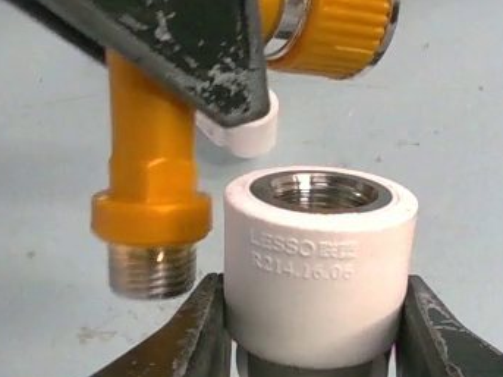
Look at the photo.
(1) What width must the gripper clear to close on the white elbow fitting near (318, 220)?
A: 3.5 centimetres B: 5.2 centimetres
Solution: A
